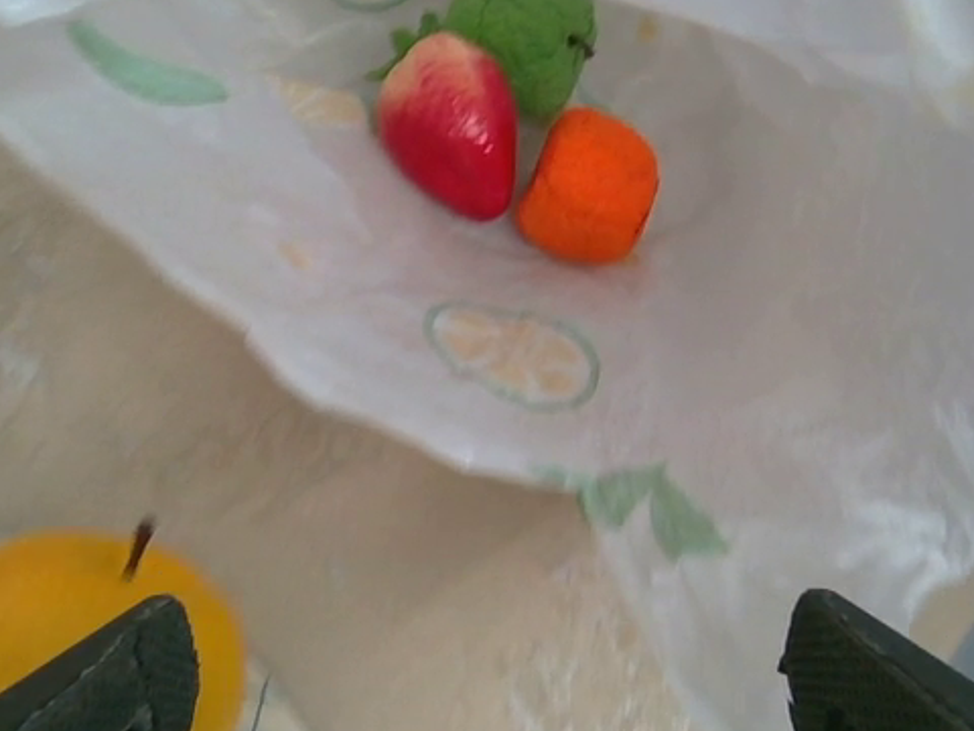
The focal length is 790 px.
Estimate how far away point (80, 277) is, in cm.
29.6
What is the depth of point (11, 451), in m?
0.263
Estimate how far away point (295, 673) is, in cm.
25.2
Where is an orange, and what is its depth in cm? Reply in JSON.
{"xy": [43, 591], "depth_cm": 17.9}
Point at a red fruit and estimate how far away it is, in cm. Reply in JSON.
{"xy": [449, 118], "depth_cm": 31.6}
